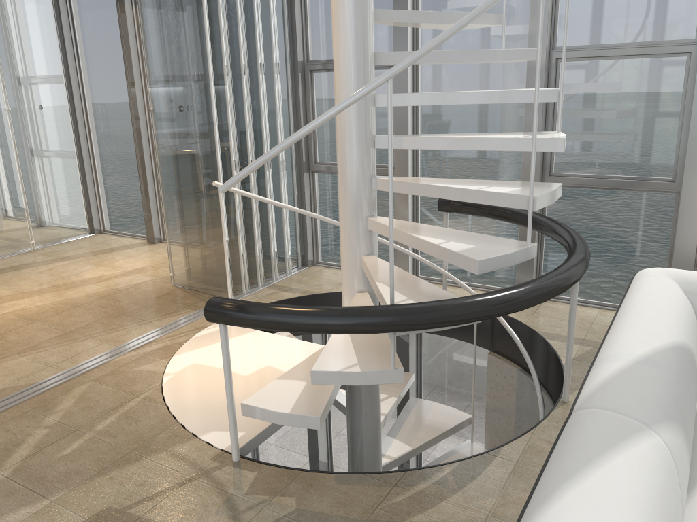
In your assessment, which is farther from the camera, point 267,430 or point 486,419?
point 486,419

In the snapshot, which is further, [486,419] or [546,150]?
[486,419]

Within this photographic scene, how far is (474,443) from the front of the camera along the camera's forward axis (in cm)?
424

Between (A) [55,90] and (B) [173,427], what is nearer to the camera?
(B) [173,427]

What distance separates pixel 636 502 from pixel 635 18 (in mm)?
3142

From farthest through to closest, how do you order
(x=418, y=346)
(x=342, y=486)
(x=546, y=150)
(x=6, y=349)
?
(x=418, y=346) > (x=6, y=349) > (x=546, y=150) > (x=342, y=486)

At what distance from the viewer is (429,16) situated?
3104mm

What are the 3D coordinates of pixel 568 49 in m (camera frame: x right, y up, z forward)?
(1.32, 1.27, 3.62)

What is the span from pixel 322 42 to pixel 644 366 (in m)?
3.61

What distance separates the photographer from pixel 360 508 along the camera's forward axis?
216 centimetres

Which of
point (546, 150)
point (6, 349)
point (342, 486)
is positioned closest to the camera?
point (342, 486)

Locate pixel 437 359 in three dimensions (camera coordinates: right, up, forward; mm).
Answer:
(705, -780, 4788)

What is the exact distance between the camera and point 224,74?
3.96 meters

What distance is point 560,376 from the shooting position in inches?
126

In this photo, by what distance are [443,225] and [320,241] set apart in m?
1.11

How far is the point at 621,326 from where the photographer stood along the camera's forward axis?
1.87m

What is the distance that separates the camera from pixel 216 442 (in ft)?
8.47

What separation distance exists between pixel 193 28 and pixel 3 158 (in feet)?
8.98

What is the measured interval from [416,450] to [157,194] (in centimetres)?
355

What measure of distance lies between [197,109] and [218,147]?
29cm

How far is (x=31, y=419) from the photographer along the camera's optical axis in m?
2.81

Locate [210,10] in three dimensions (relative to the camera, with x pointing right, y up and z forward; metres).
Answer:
(-0.88, 1.61, 3.88)

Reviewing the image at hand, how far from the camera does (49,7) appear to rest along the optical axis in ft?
18.7
